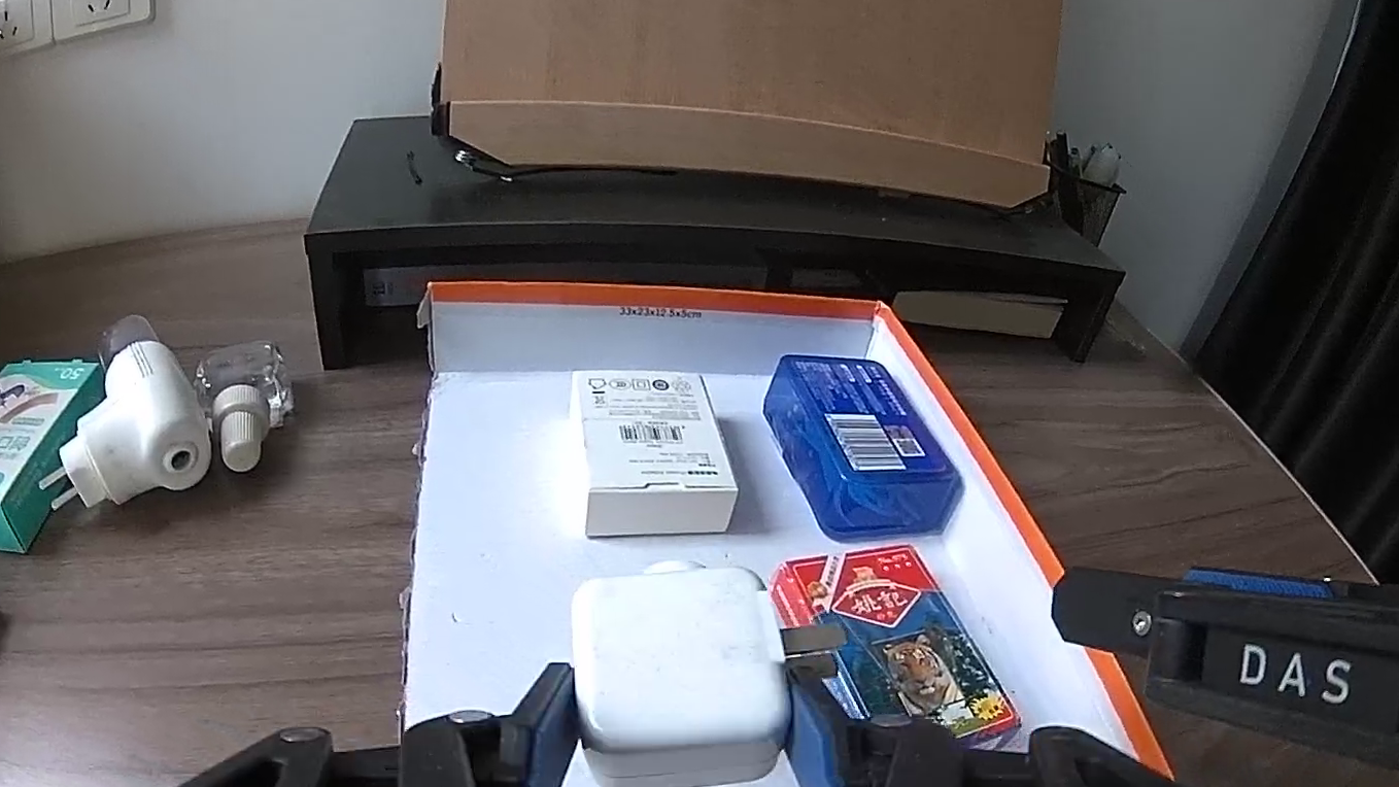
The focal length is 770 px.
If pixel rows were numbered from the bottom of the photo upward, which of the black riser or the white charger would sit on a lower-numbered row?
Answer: the white charger
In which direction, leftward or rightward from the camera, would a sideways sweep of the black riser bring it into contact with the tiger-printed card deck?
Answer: rightward
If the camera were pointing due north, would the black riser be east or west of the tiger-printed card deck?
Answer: west
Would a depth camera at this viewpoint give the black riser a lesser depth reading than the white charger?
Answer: no
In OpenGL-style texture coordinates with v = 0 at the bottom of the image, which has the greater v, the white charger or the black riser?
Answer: the black riser
